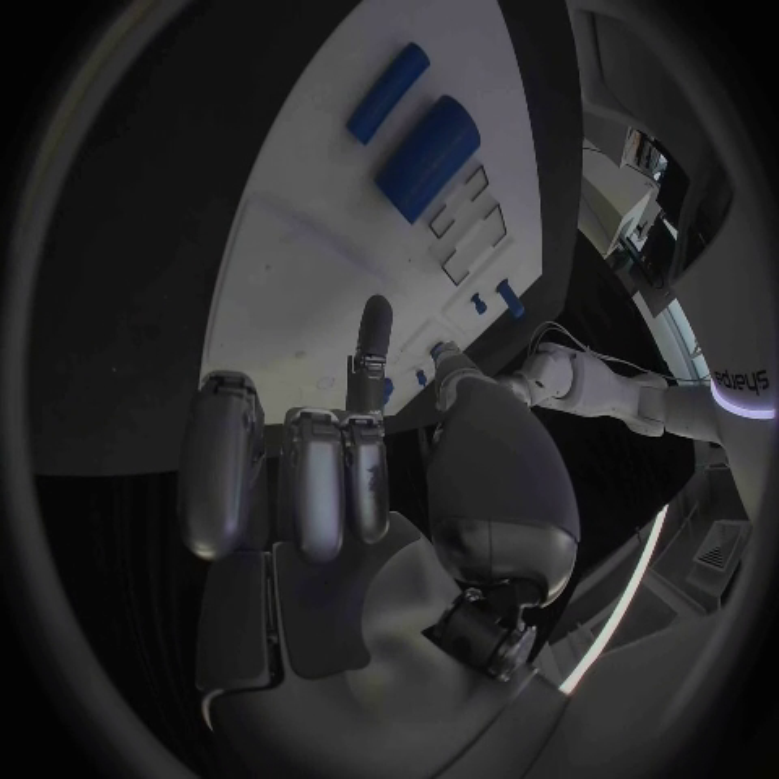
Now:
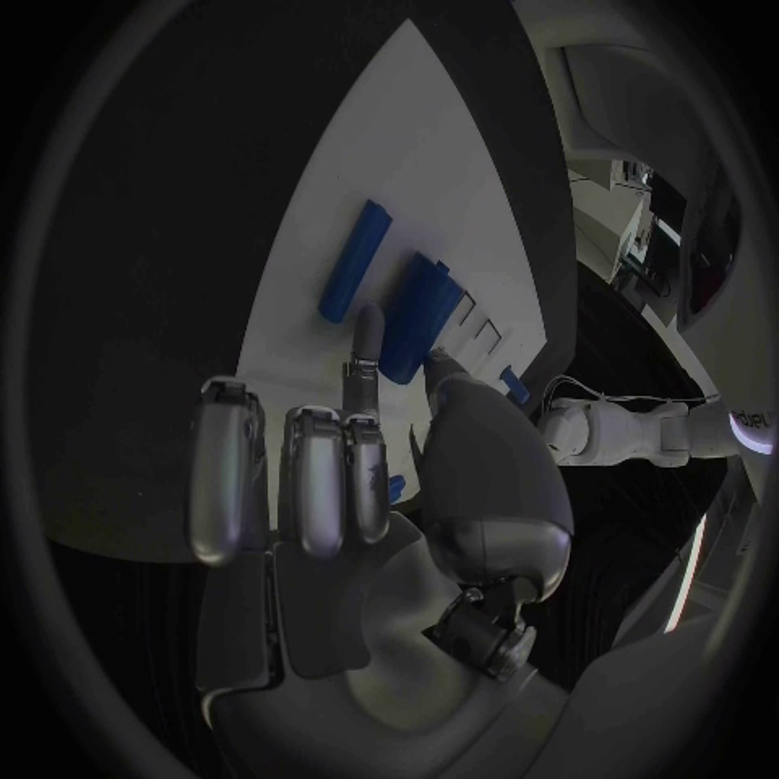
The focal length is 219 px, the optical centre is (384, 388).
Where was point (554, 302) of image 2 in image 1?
[555, 234]
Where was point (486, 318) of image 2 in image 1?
[495, 203]
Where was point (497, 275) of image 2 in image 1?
[509, 171]
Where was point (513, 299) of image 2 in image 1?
[520, 206]
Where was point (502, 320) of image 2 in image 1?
[507, 223]
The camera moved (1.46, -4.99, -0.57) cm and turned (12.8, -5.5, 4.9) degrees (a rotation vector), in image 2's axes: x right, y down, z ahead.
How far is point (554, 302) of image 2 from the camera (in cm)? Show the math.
Match in image 1: (555, 234)
Lens distortion: too large to triangulate
Depth by eye ~ 24.4 cm
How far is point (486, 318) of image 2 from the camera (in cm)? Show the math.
Match in image 1: (495, 203)
Lens distortion: too large to triangulate
Depth by eye ~ 16.2 cm
